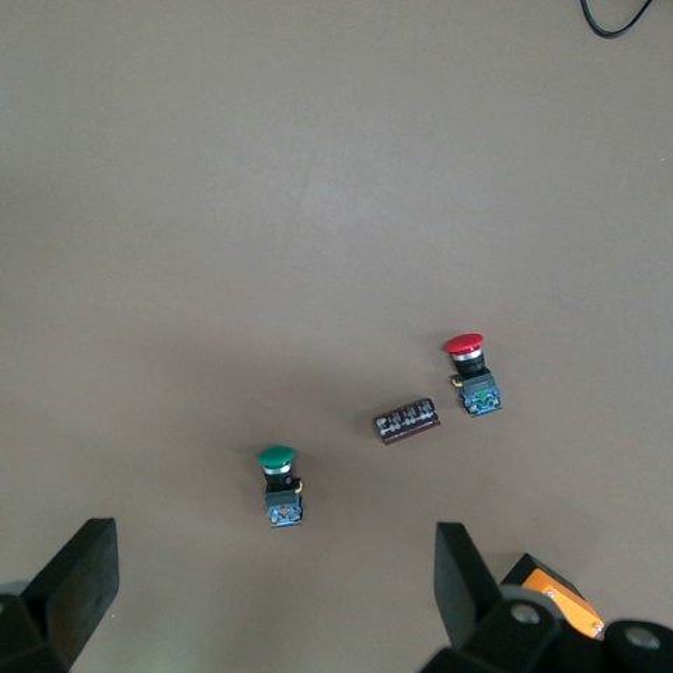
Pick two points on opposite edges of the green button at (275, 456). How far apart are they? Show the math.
Physical size ~ 3.8 cm
Opposite edges: (259, 462), (294, 451)
Apparent size = sqrt((294 - 259)**2 + (462 - 451)**2) = 37 px
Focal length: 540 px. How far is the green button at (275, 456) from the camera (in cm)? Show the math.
Depth = focal length * physical size / apparent size = 540 * 3.8 / 37 = 55.5 cm
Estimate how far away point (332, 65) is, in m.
0.530
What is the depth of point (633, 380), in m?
0.562
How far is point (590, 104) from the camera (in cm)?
52.8
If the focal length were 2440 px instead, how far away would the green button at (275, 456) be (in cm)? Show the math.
Depth = focal length * physical size / apparent size = 2440 * 3.8 / 37 = 250.6 cm
